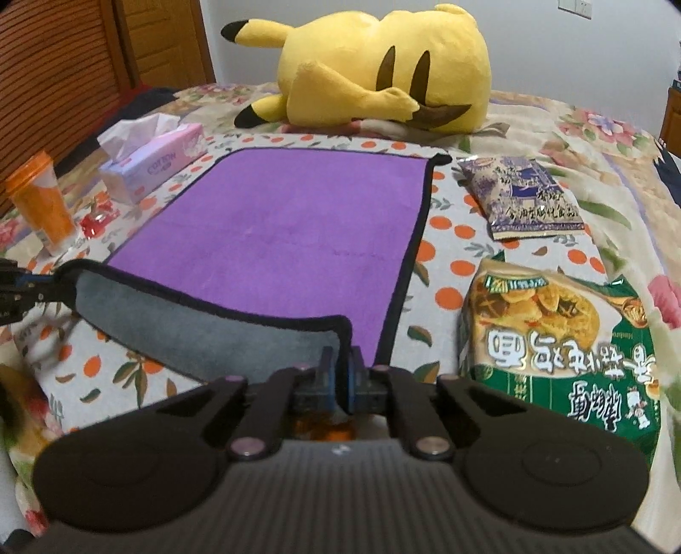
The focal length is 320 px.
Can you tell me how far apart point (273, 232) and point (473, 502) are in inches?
10.50

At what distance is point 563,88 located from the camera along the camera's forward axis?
98.5cm

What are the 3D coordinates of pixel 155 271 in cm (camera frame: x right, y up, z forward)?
(-17.2, 0.9, 25.5)

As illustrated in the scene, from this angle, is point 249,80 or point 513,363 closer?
point 513,363

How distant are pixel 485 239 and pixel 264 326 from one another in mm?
200

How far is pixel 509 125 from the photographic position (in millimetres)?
492

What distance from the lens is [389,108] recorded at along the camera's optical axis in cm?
41.2

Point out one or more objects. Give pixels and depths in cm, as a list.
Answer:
- green noodle pack [562, 341]: 13.9 cm
- purple snack bag [519, 196]: 26.0 cm

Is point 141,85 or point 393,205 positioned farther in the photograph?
point 141,85

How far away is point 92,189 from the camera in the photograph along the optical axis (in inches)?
17.68

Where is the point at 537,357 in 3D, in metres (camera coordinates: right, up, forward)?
(0.099, -0.039, 0.135)

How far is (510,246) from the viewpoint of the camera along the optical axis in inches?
9.87

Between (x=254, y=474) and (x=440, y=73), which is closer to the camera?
(x=254, y=474)

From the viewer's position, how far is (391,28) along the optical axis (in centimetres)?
39.3

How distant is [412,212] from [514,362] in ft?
0.598

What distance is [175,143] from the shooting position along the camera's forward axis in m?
0.384

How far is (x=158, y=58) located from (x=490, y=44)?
1.650m

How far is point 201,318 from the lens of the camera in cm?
19.6
